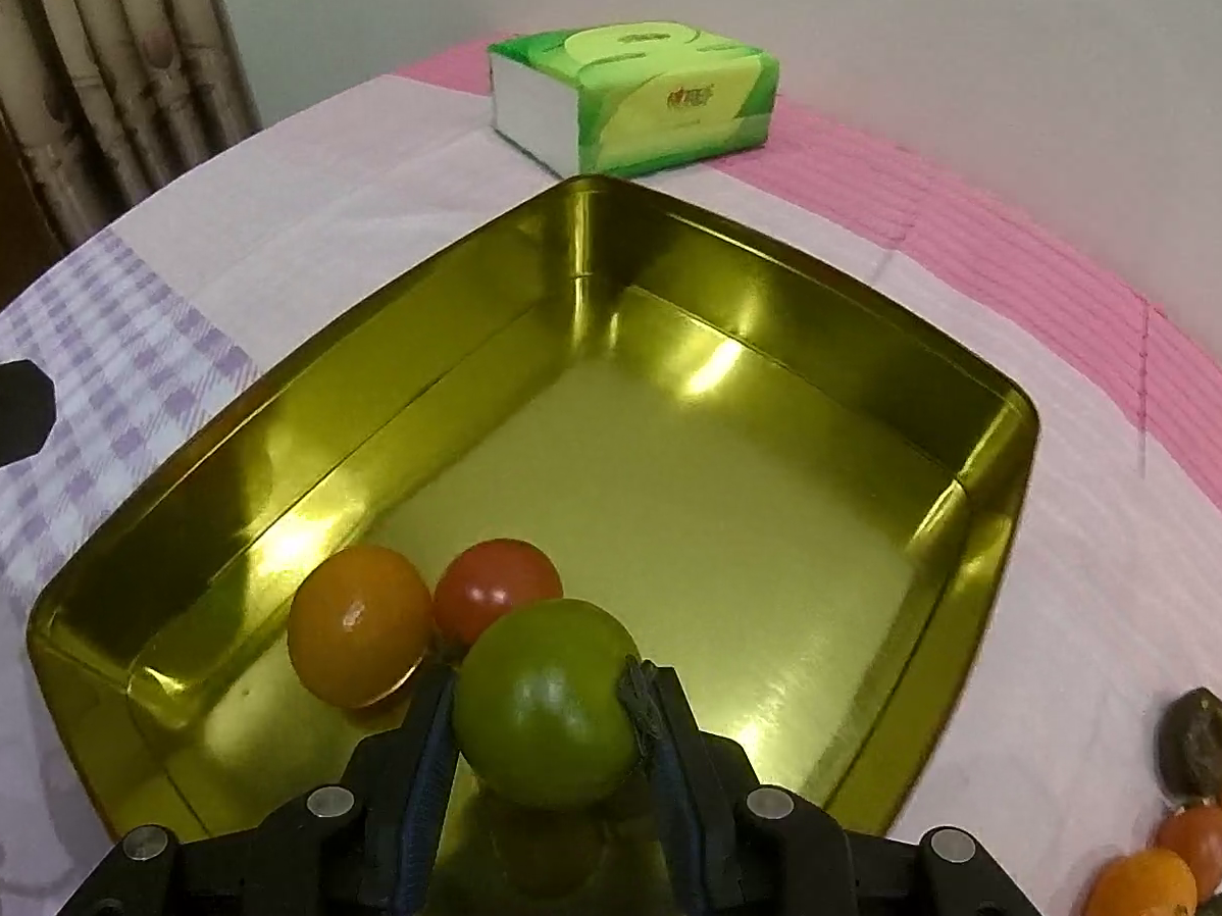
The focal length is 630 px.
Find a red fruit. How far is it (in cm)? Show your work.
Location: (498, 586)
Edges: (433, 618), (546, 555)
Apparent span = sqrt((546 - 433)^2 + (618 - 555)^2) = 129 px
Real span ≈ 3.1 cm
Depth = focal length * real span / apparent span = 630 * 3.1 / 129 = 15.1 cm
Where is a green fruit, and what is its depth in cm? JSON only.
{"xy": [548, 703], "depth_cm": 9.8}
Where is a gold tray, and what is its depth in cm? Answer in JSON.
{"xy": [986, 484], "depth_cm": 16.0}
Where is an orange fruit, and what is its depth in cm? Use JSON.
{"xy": [360, 626], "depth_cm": 13.8}
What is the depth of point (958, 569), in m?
0.15
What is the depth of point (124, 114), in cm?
69.6
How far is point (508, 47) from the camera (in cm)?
26.4
